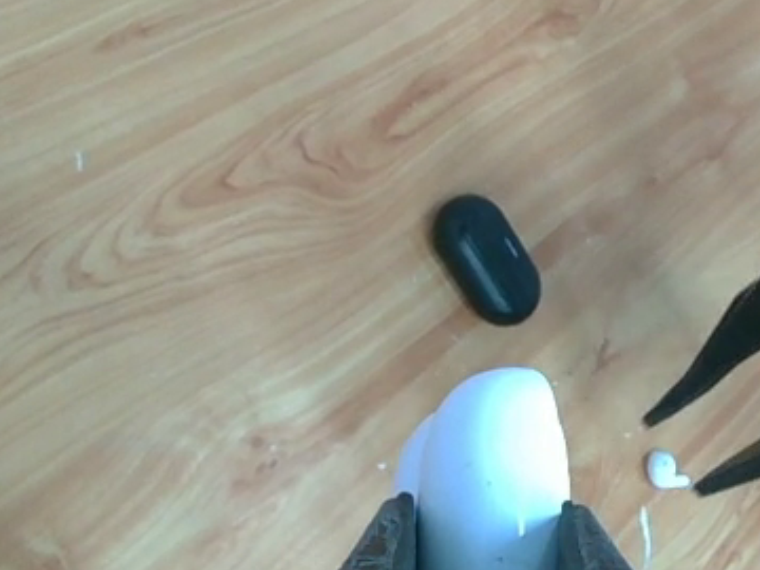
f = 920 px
The estimate for the length of the small black oval case is 66 mm.
From where the picture was taken, the small black oval case is about 427 mm away.
The small black oval case is approximately 36 mm in width.
